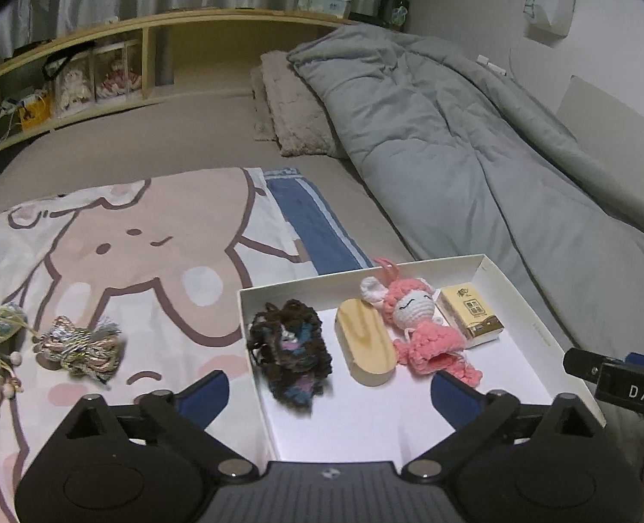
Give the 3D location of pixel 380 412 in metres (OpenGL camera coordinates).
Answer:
(0.052, -0.134, -0.262)

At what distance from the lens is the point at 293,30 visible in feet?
3.348

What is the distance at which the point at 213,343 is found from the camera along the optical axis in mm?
295

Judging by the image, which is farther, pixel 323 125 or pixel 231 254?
pixel 323 125

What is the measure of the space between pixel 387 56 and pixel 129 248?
0.684 m

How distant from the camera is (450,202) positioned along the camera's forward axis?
1.454 feet

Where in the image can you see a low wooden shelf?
[145, 50]

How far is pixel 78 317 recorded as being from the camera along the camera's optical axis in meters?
0.281

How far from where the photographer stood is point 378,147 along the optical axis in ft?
1.822

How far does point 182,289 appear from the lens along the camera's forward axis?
337 mm

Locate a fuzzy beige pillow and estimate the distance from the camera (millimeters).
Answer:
(296,111), 682 millimeters

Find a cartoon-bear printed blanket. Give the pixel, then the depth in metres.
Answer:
(137, 243), 0.382 metres

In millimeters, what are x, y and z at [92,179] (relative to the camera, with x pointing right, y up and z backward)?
(-454, 178, -504)

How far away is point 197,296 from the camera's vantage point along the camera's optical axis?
333 mm

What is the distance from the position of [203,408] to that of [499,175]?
501mm

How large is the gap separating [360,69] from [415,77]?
0.142 metres

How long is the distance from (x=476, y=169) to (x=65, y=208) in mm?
686

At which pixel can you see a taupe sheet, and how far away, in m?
(167,136), 0.673 m

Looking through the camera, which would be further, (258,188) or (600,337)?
(258,188)

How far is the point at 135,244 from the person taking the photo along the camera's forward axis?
0.380 meters

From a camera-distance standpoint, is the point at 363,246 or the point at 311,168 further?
the point at 311,168
